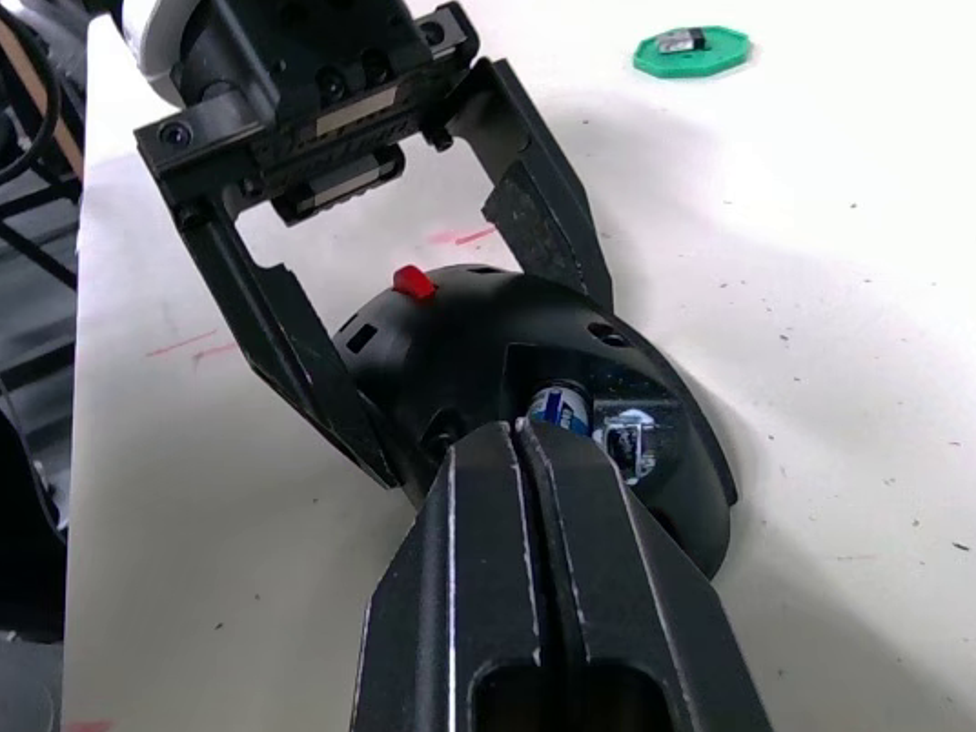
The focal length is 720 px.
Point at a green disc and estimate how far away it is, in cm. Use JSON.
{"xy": [729, 48], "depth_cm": 28.9}
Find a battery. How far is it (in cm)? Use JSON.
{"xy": [559, 405], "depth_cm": 13.6}
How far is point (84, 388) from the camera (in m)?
0.21
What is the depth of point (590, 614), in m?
0.06
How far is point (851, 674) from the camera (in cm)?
11.3
